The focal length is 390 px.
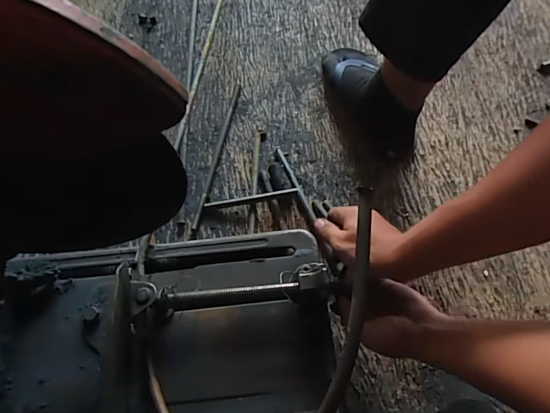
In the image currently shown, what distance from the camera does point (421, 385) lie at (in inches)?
20.03

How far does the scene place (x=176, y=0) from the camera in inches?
33.66

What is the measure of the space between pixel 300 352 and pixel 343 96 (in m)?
0.41

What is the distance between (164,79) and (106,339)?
0.37 meters

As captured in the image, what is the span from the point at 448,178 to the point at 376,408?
1.223ft

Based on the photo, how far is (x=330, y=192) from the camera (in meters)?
0.64

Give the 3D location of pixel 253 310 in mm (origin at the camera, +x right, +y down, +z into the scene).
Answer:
(-28, 132, 496)

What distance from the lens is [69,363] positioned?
0.47 metres

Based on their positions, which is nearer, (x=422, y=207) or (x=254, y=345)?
(x=254, y=345)

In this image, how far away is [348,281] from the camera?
463 millimetres

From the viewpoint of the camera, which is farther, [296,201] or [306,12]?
[306,12]

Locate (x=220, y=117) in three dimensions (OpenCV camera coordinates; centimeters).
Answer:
(-9.9, -16.3, 70.9)

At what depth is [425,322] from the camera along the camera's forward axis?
1.346 feet

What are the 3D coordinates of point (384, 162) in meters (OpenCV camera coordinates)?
(0.183, -0.073, 0.652)

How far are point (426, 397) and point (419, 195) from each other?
29.6cm

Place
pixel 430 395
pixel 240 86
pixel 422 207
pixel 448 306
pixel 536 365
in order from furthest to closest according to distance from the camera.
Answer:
pixel 240 86
pixel 422 207
pixel 448 306
pixel 430 395
pixel 536 365

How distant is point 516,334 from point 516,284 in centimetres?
30.1

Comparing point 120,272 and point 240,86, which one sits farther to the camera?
point 240,86

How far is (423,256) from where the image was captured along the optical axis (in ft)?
1.23

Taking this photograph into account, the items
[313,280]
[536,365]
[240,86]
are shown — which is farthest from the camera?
[240,86]

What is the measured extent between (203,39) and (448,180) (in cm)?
54.8

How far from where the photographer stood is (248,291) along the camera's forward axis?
18.66 inches

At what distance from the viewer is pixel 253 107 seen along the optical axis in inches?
28.20
